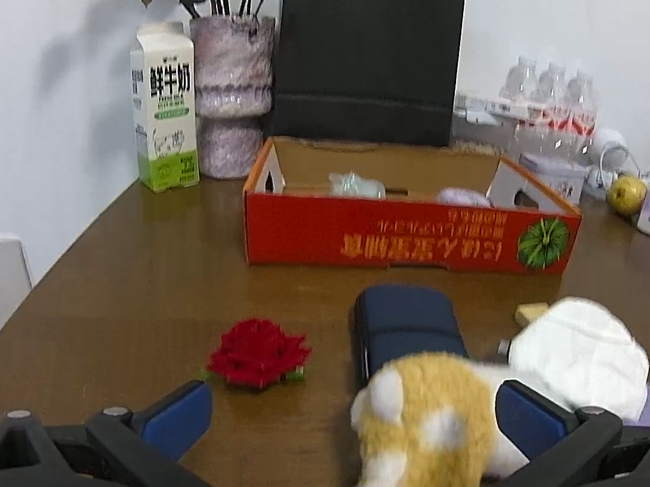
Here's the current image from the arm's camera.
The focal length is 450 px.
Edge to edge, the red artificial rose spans 6 cm.
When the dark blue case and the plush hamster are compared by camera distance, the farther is the dark blue case.
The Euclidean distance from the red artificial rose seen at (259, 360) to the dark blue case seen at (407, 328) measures 10 cm.
